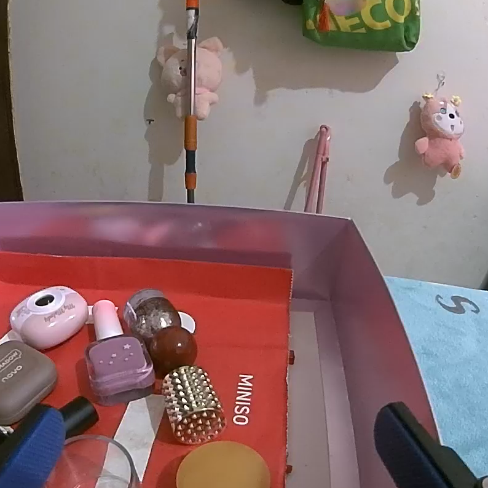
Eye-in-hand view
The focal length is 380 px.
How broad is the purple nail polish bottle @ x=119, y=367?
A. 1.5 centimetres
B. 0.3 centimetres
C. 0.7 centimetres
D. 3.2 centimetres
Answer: D
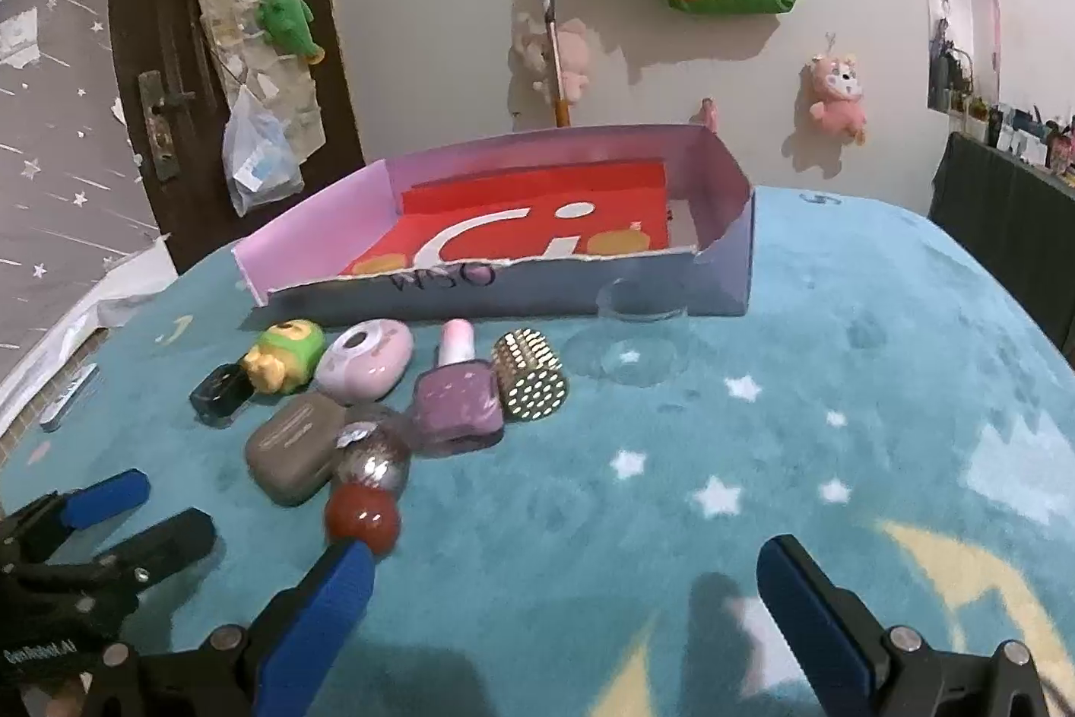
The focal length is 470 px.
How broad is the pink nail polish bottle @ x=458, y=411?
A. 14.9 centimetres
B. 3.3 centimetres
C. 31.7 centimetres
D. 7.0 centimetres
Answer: B
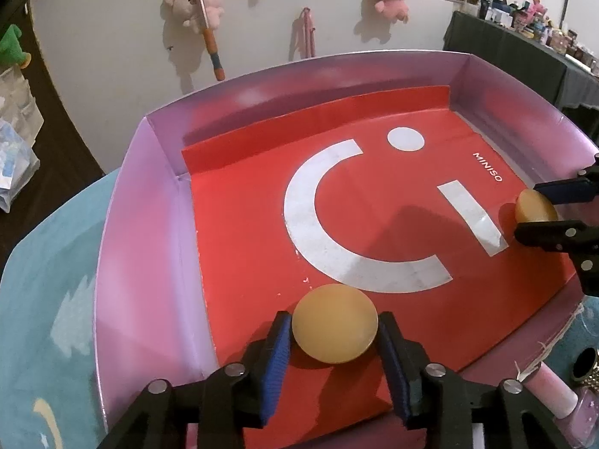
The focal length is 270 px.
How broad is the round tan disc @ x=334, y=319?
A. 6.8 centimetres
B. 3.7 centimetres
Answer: B
